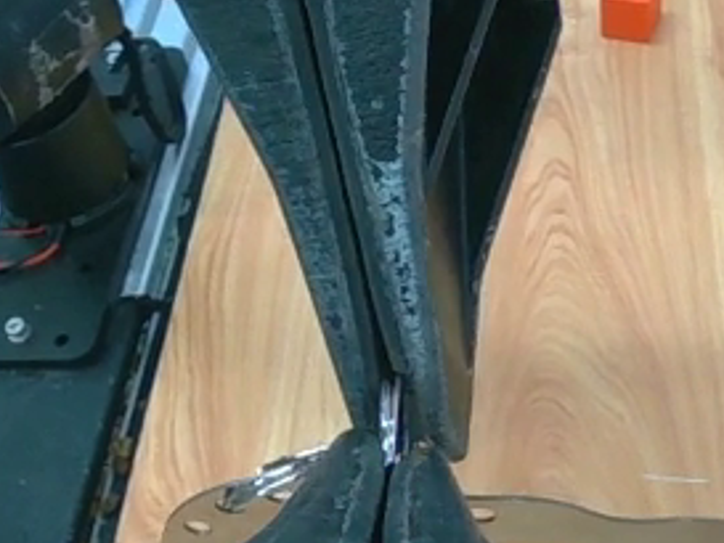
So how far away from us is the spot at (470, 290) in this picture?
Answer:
6.4 inches.
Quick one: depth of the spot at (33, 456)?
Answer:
18.5 inches.
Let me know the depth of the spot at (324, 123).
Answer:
5.5 inches.
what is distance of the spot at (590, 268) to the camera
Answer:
18.8 inches.
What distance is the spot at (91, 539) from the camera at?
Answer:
17.6 inches.
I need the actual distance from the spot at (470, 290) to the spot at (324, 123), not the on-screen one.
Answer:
1.4 inches.
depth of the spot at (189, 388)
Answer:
18.9 inches.
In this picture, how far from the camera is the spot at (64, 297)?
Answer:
20.2 inches.
